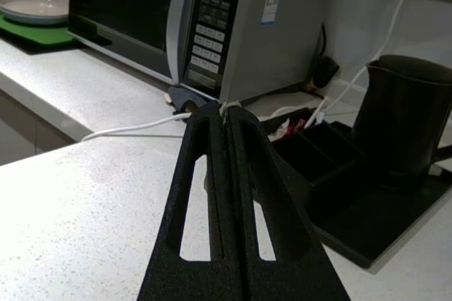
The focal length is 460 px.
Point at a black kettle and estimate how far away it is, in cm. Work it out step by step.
Position in the image: (416, 86)
Edges: (404, 186), (432, 62)
Apparent span = √((432 − 404)² + (186 − 62)²) = 127 px
Real span ≈ 19.4 cm
Distance from the camera = focal length × real span ÷ apparent span = 460 × 19.4 ÷ 127 = 70.3 cm
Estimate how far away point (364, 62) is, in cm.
101.1
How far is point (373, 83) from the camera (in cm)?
70.8
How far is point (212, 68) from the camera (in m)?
0.837
